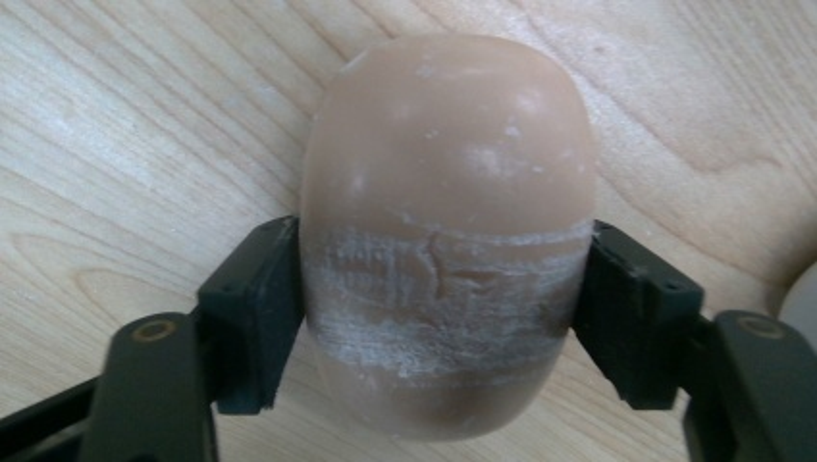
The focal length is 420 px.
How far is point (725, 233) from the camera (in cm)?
9.9
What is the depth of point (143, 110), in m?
0.09
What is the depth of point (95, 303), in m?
0.11
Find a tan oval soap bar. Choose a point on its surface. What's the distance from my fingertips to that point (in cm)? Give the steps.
Where the fingertips would meet: pixel (440, 255), depth ≈ 11.2 cm
Tan oval soap bar: pixel (446, 206), depth ≈ 6.4 cm
Forward = object depth − fingertip depth = 6.4 − 11.2 = -4.8 cm
Right of the fingertips ≈ -0.3 cm
Down from the fingertips ≈ -1.0 cm
Total distance = √(forward² + right² + down²) = √((-4.8)² + (-0.3)² + (-1.0)²) = 4.9 cm
